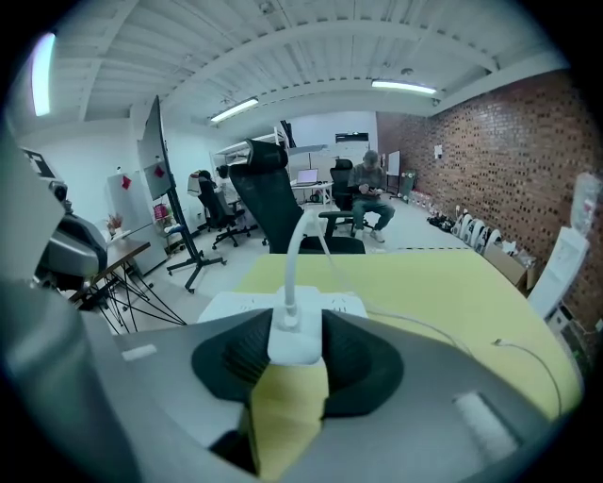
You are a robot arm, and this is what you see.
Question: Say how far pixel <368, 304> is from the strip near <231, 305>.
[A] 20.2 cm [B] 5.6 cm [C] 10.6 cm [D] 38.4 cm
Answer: [A]

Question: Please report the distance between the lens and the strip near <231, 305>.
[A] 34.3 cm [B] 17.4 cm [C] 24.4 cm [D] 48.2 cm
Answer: [B]

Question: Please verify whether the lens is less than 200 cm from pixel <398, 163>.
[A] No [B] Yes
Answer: [A]

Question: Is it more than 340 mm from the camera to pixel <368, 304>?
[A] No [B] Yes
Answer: [A]

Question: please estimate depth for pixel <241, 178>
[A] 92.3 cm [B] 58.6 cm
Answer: [B]

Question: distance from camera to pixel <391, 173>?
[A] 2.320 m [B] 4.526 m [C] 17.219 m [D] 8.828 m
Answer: [B]

